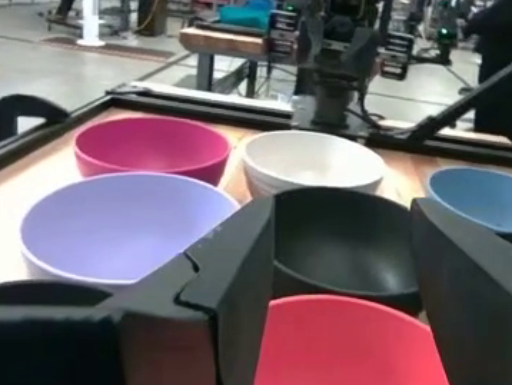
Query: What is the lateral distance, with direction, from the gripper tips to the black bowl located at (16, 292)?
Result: 6.3 inches to the left
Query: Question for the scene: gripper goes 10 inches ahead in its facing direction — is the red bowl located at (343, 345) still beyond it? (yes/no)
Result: No
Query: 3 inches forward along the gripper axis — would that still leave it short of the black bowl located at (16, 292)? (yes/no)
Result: Yes
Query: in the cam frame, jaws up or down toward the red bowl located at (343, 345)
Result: Down
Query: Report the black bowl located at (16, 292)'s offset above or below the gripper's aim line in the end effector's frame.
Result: 3.9 inches down
